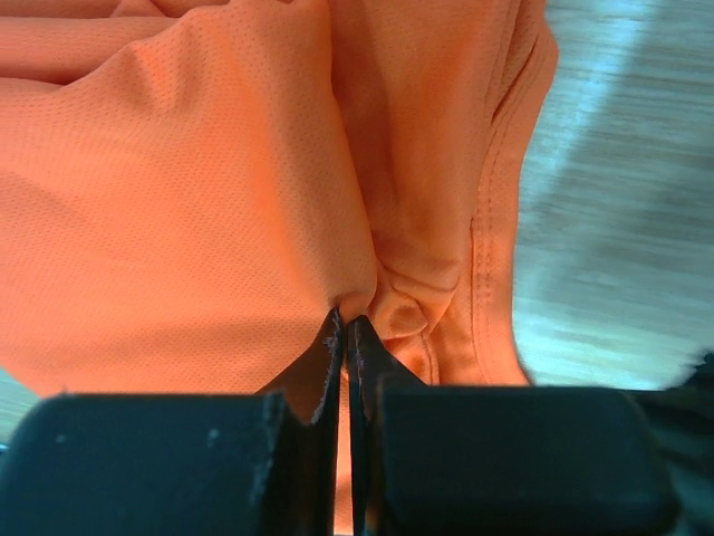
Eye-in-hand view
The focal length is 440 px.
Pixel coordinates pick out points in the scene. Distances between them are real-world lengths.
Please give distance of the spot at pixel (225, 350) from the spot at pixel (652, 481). 0.145 m
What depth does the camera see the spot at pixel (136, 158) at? 0.118 m
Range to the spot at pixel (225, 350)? 0.158 m
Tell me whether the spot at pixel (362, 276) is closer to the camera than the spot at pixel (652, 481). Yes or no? no
